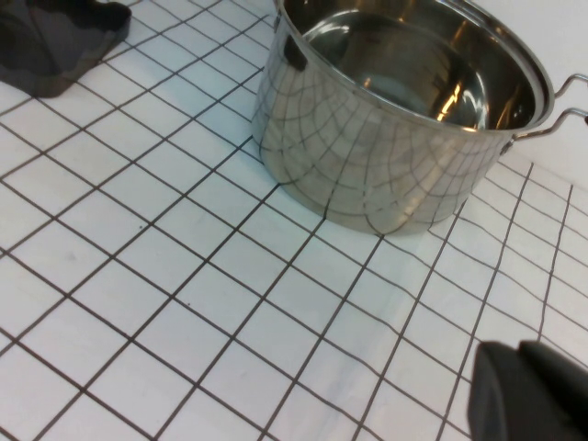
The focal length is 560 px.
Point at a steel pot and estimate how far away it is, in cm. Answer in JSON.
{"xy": [386, 138], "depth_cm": 38.3}
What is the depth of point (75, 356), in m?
0.330
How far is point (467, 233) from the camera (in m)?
0.508
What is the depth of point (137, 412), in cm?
32.1
